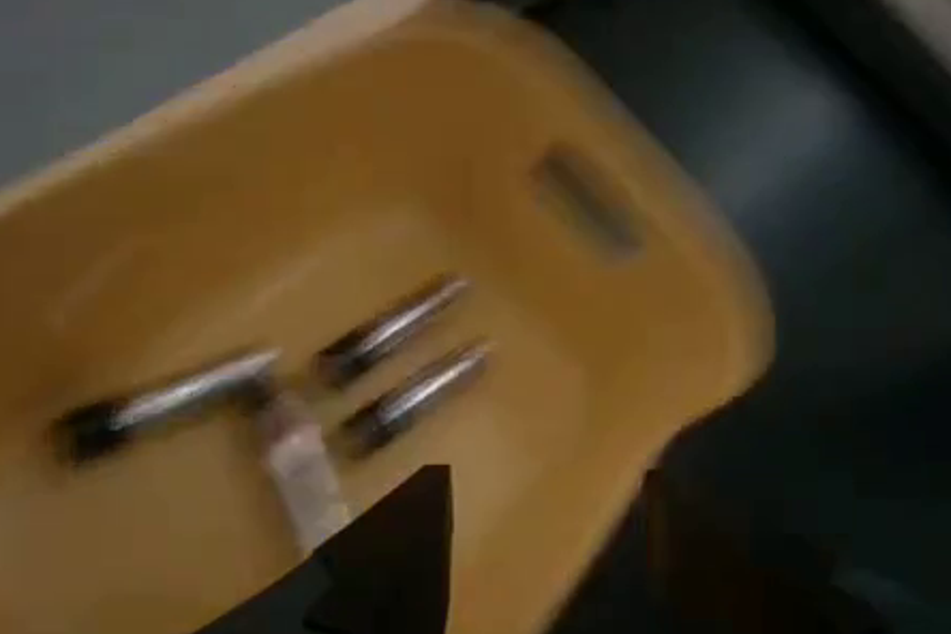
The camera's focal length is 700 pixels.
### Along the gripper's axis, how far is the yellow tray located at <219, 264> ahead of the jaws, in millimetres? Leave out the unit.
57

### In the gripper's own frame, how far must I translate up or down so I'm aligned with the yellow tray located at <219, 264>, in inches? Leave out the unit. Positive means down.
-1.0

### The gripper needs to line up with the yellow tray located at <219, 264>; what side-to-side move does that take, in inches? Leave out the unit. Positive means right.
-2.7

